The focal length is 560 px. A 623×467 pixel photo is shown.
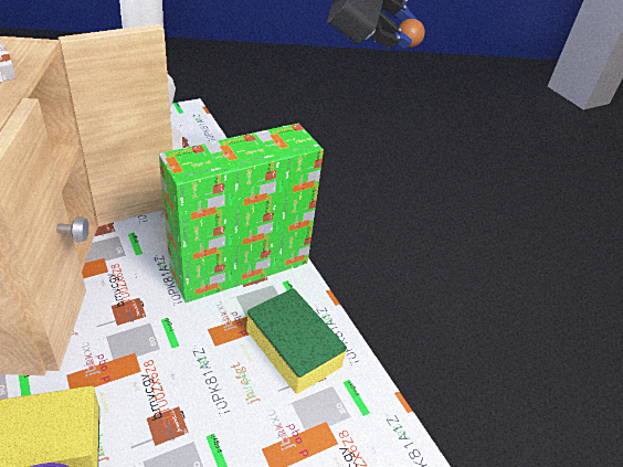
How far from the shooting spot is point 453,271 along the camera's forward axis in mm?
2027

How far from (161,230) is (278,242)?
0.19m

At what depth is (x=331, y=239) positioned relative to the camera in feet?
6.83

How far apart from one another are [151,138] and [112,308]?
22.2 cm

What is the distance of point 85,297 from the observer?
68.2cm

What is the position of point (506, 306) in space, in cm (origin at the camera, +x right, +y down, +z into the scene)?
(65.4, 24.4, 193.0)

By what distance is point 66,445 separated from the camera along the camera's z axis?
508 millimetres

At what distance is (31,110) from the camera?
1.610 ft

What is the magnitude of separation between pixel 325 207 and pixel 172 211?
5.296ft

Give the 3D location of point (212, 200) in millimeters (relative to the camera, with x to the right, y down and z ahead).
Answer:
(-107, -36, 602)

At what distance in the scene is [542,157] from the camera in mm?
2628

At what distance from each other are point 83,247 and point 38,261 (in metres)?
0.21

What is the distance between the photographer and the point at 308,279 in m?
0.74

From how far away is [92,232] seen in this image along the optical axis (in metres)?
0.75
